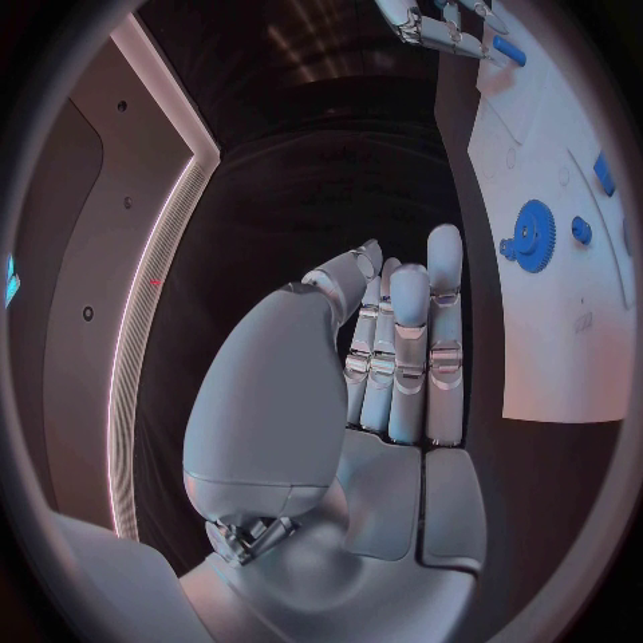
How far apart are the spot at column 185, row 169 and the spot at column 178, row 260 in real space, point to point? Tell me briefly. -> Approximately 24.1 inches.
What's the camera depth reading for the spot at column 373, row 131? Tell me briefly. -> Its depth is about 32.3 inches.
closest to cam between the spot at column 302, row 188 and the spot at column 178, row 260? Tell me briefly. -> Looks like the spot at column 302, row 188.
Distance of the spot at column 373, row 131 relative to the spot at column 302, row 188? Tell me briefly. -> approx 20.7 inches
distance camera the spot at column 192, row 320
Tell me briefly. -> Approximately 33.3 inches.
